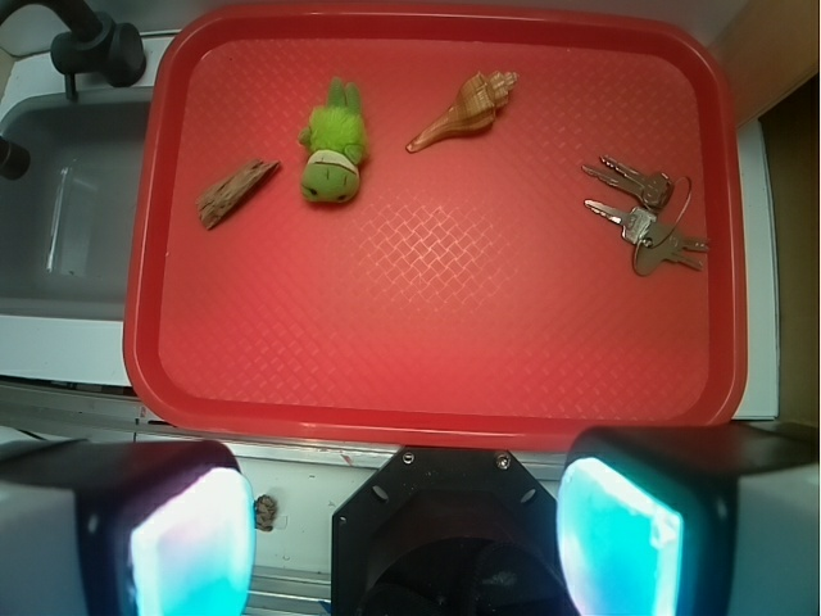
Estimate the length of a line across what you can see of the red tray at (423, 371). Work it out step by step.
Real size ≈ 41.5 cm
Edge pixels: (138, 210), (741, 239)
Size in pixels = √((741 - 138)² + (239 - 210)²) = 604 px
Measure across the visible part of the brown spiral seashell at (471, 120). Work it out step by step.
Real size ≈ 2.6 cm
Edge pixels: (453, 104), (482, 130)
Size in pixels = √((482 - 453)² + (130 - 104)²) = 39 px
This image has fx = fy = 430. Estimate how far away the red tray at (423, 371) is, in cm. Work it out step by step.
Depth = focal length · real size / size in pixels = 430 · 41.5 / 604 = 29.5 cm
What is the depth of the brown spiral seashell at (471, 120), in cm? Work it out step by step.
Depth = focal length · real size / size in pixels = 430 · 2.6 / 39 = 28.7 cm
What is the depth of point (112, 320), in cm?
32.3
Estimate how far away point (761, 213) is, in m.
0.285
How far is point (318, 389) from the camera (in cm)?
28.3
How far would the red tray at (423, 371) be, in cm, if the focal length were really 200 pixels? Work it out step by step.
Depth = focal length · real size / size in pixels = 200 · 41.5 / 604 = 13.7 cm
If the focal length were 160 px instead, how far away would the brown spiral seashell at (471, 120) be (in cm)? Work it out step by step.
Depth = focal length · real size / size in pixels = 160 · 2.6 / 39 = 10.7 cm
